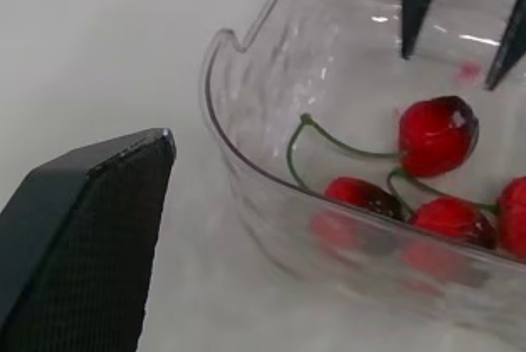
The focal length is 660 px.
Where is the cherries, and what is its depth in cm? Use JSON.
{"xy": [439, 133], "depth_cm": 23.1}
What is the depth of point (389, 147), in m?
0.26
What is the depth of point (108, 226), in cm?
7.4
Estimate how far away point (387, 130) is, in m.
0.27
